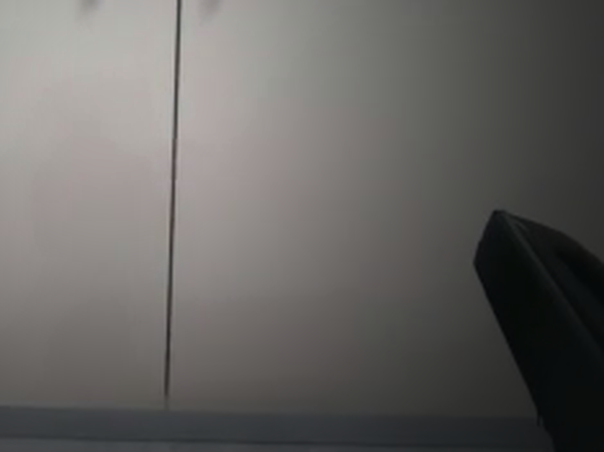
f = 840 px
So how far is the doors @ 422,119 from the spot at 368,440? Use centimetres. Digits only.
43.3

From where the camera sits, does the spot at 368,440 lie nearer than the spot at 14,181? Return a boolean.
False

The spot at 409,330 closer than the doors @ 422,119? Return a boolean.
False

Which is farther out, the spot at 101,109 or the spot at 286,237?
spot at 286,237

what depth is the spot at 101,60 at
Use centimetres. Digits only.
58.0

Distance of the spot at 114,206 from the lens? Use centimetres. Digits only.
66.1

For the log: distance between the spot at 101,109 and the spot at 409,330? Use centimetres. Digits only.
36.5

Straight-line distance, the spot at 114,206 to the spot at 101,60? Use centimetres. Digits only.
13.0

